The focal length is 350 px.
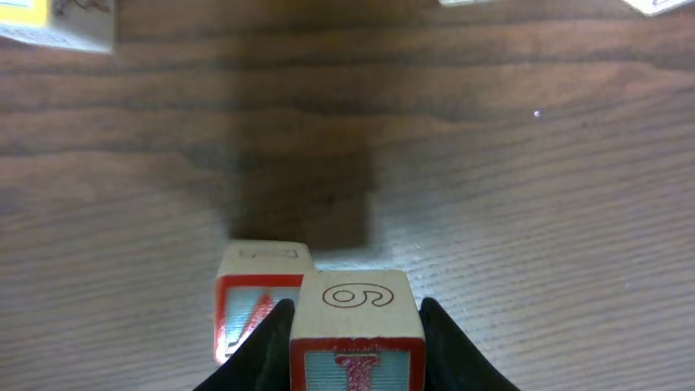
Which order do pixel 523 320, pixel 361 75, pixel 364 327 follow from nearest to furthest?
pixel 364 327
pixel 361 75
pixel 523 320

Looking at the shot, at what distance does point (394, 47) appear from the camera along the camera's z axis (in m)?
0.12

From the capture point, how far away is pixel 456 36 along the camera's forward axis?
126 mm

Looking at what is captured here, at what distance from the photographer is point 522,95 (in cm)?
13.1

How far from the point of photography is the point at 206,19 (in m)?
0.12

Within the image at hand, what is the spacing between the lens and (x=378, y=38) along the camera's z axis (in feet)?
0.41

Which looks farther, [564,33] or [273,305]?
[564,33]

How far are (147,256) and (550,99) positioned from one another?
6.39 inches

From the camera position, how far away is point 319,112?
0.13m

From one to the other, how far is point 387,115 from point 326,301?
0.236 ft

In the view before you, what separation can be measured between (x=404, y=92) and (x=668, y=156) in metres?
0.11

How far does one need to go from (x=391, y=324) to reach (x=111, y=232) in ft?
0.36

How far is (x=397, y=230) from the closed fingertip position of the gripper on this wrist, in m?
0.05

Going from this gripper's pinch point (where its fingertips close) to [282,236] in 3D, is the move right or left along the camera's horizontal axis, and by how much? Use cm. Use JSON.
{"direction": "left", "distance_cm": 2.4}

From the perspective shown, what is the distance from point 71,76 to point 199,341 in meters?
0.11

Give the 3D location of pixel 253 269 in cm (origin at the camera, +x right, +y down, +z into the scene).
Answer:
(-2.9, 2.2, 10.7)

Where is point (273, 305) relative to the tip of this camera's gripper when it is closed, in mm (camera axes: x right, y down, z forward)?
(-22, -1, 9)

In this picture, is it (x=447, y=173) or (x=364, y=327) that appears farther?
(x=447, y=173)

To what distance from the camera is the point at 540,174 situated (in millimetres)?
137

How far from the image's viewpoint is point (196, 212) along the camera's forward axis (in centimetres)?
12.9

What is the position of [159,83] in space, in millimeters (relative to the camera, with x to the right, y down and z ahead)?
(-66, -39, 121)

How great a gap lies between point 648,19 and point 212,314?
0.653ft

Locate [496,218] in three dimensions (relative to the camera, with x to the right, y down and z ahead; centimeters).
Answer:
(5.8, 0.9, 13.9)

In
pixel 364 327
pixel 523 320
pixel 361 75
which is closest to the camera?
pixel 364 327

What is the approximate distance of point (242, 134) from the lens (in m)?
0.13

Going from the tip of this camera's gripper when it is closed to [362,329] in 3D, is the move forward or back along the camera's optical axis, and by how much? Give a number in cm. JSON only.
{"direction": "back", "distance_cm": 1.9}

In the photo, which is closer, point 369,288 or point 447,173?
point 369,288
